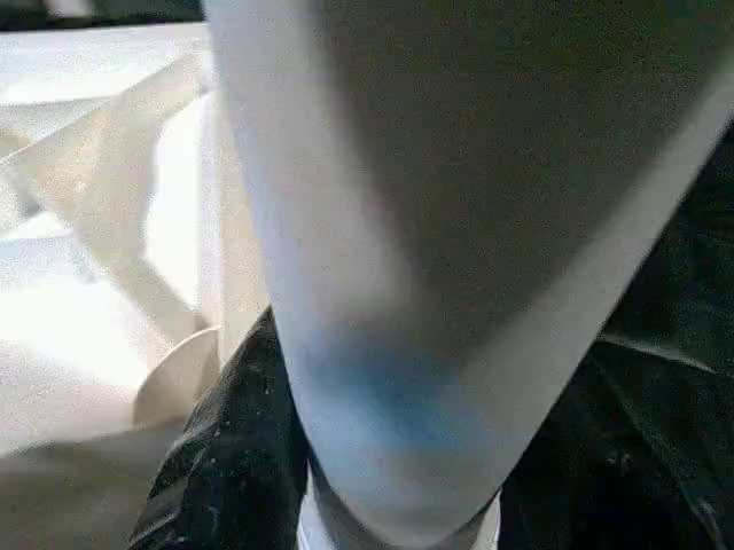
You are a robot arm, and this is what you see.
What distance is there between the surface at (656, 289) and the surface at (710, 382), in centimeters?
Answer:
6.3 cm.
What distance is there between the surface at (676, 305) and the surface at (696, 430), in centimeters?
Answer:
8.1 cm.
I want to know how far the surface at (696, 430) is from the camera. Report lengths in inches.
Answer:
8.0 in.
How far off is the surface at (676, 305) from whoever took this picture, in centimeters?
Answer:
25.7 cm.
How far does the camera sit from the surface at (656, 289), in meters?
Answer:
0.265 m.
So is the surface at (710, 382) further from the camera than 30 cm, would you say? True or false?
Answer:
False.
